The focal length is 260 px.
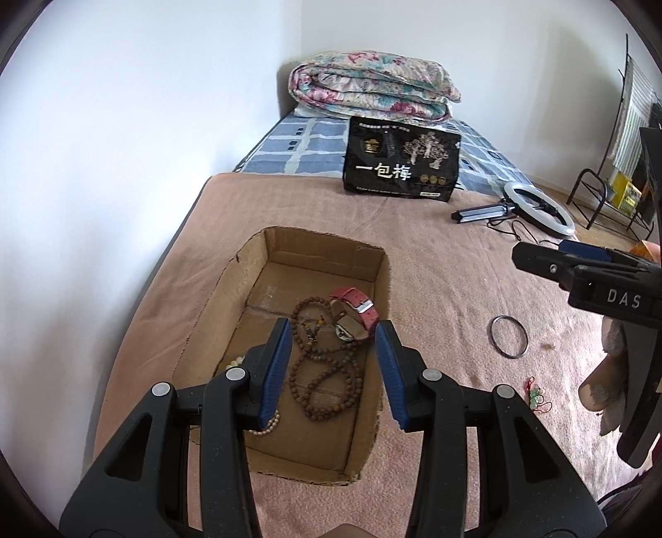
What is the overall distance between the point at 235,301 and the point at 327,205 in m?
0.26

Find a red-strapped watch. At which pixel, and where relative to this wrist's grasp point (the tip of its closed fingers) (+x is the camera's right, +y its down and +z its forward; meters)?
(356, 308), offset (0.023, 0.010, 0.105)

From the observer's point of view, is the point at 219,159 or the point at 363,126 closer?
the point at 363,126

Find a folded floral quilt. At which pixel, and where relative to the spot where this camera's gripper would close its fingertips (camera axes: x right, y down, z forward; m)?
[372,87], offset (0.172, -0.760, 0.750)

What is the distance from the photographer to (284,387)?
0.24 meters

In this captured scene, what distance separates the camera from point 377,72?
2.645 ft

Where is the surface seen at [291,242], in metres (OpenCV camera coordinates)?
(-0.053, -0.024, 0.331)

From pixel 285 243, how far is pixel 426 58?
59.37 inches

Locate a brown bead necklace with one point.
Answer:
[327, 373]

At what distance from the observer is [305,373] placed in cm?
24.9

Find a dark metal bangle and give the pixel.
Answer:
(508,335)

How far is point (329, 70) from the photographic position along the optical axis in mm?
818

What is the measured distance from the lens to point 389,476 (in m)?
0.18

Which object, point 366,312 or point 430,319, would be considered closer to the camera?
point 366,312

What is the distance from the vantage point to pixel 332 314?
0.30 meters

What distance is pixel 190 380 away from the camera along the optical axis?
19.6 centimetres

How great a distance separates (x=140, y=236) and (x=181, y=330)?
0.17 metres

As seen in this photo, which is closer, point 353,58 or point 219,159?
point 219,159

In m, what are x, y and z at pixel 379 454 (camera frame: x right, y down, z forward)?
(0.046, 0.189, 0.195)

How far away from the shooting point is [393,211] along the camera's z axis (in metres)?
0.47

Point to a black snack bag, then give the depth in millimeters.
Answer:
(401, 166), 465 millimeters

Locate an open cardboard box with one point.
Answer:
(383,282)

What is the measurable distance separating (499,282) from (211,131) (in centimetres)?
64.6
